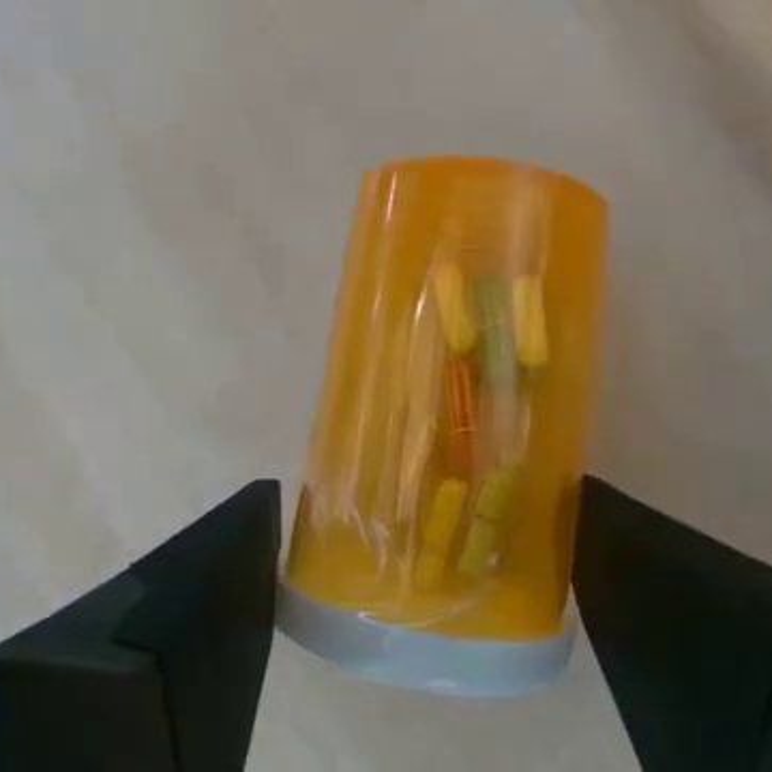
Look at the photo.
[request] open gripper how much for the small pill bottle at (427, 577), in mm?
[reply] 36 mm
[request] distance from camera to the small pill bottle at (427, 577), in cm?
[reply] 8.5 cm
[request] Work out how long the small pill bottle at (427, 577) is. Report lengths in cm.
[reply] 6.8 cm
